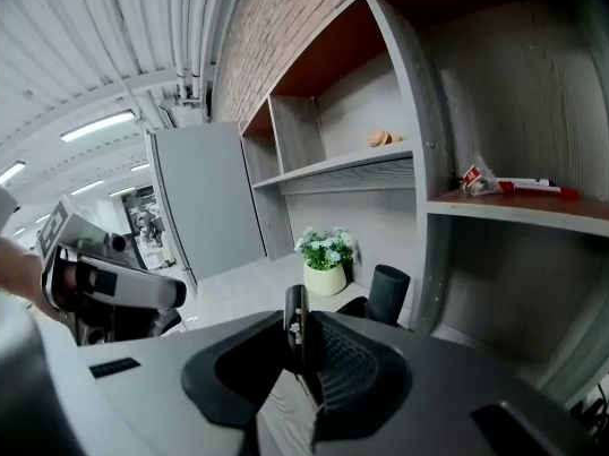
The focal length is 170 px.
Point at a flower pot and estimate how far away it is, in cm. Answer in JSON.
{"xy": [331, 282], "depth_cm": 44.8}
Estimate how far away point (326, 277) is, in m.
0.447
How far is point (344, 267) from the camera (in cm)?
51.7
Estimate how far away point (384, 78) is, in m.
0.237
